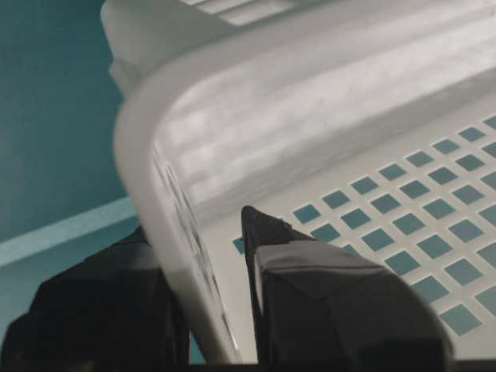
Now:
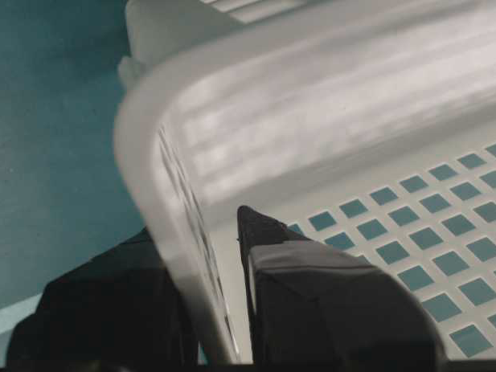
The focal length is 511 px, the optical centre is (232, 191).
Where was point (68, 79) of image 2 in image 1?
[52, 44]
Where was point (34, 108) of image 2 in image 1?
[22, 69]
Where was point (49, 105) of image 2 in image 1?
[35, 66]
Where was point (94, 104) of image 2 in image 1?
[73, 67]
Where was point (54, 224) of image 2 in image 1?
[35, 172]
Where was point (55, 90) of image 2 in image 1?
[40, 53]
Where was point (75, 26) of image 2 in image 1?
out of view
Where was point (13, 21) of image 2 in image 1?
out of view
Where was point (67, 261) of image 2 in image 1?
[46, 206]
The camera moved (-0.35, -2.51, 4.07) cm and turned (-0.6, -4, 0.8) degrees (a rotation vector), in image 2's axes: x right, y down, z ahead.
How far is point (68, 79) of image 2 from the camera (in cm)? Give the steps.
Match in image 1: (52, 44)
Lens distortion: small
With the camera's turn undone = (52, 44) rotated by (0.6, 4, -0.8) degrees = (89, 44)
Parallax in y = 44 − 79 = -35 px
Pixels from centre = 44 − 191 = -147 px
Depth = (focal length × move down − pixels from centre × move ahead) / parallax = (511 × (-2.51) − (-147) × 4.07) / (-35) = (-1282.61 − (-598.29)) / (-35) = -684.32 / (-35) = 19.6 cm
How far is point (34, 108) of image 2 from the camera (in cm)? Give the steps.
Match in image 1: (22, 69)
Lens distortion: small
With the camera's turn undone = (22, 69) rotated by (0.6, 4, -0.8) degrees = (60, 69)
Parallax in y = 69 − 108 = -39 px
Pixels from centre = 69 − 191 = -122 px
Depth = (focal length × move down − pixels from centre × move ahead) / parallax = (511 × (-2.51) − (-122) × 4.07) / (-39) = (-1282.61 − (-496.54)) / (-39) = -786.07 / (-39) = 20.2 cm
